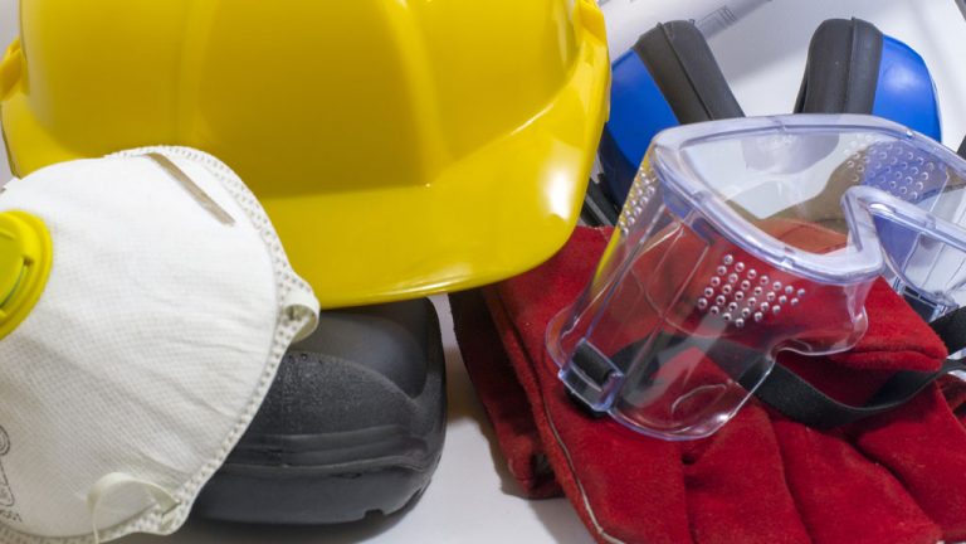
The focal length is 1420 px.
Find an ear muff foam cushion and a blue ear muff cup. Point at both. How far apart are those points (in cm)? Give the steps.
Ear muff foam cushion: pixel (687, 73), depth ≈ 58.6 cm
Blue ear muff cup: pixel (659, 98), depth ≈ 58.9 cm
Offset in the image plane ≈ 1.5 cm
Depth offset = 58.9 - 58.6 = 0.3 cm
Straight-line distance = √(offset in the image plane² + depth offset²) = √(1.5² + 0.3²) = 1.5 cm
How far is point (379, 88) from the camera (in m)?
0.492
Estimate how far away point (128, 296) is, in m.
0.426
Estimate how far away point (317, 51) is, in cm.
48.5
